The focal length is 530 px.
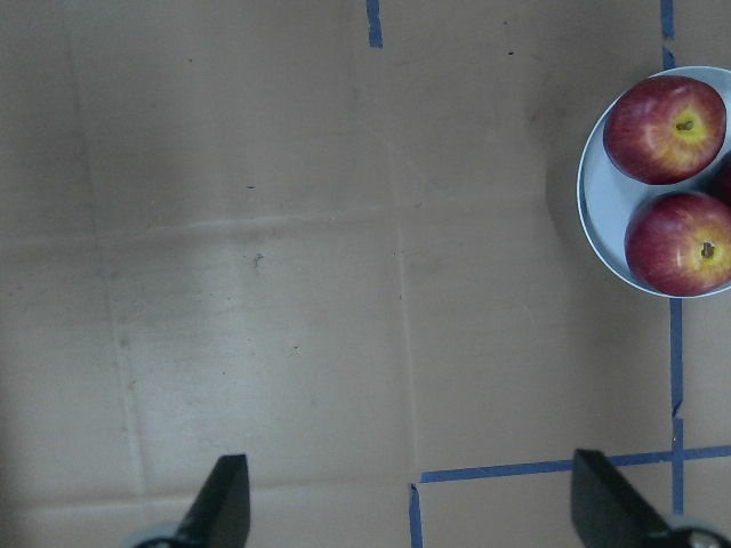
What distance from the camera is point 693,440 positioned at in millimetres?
469

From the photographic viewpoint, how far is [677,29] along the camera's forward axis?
1.392 feet

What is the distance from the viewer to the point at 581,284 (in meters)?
0.451

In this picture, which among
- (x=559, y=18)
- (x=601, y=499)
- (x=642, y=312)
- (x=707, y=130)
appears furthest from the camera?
(x=642, y=312)

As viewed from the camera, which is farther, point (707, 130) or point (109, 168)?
point (109, 168)

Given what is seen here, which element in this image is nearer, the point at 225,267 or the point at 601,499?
the point at 601,499

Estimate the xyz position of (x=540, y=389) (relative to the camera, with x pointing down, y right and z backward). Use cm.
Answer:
(10.0, 15.2, -46.3)

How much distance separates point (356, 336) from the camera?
458mm

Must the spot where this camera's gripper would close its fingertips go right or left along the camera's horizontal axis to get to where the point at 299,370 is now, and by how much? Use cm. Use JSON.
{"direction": "left", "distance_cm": 7.1}

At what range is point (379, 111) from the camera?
43.4 centimetres

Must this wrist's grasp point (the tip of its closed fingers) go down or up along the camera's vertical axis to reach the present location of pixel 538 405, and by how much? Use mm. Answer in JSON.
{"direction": "down", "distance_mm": 56}

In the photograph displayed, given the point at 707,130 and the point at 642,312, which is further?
the point at 642,312

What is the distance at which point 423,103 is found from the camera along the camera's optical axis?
1.421ft

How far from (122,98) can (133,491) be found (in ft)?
1.123

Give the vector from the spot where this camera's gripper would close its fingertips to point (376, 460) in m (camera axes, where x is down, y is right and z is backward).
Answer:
(0.107, -0.004, -0.312)

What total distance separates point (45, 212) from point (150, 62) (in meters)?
0.155

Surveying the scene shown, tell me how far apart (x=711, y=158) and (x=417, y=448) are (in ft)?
1.060

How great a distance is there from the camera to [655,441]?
1.539 ft

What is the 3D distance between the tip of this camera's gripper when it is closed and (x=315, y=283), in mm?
301

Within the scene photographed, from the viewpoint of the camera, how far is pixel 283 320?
456 mm

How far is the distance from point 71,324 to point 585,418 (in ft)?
1.496

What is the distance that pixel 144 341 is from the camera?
1.507 feet

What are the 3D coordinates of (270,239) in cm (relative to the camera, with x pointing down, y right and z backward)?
(-3.1, -8.2, -44.8)

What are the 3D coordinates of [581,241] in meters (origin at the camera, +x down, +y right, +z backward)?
(-0.029, 0.181, -0.446)

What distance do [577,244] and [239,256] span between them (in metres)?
0.286

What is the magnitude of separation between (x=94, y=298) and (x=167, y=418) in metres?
0.122

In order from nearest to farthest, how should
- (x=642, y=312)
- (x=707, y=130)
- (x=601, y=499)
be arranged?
(x=601, y=499) < (x=707, y=130) < (x=642, y=312)
